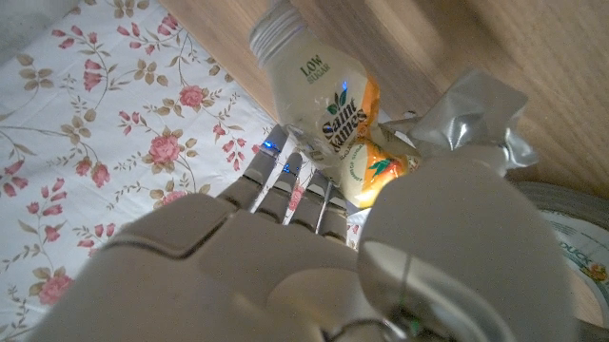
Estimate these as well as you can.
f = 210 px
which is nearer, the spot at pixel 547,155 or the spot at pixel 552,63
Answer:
the spot at pixel 552,63
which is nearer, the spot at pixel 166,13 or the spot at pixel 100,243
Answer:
the spot at pixel 100,243
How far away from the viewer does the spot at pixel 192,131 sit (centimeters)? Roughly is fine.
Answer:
Estimated at 45 cm.
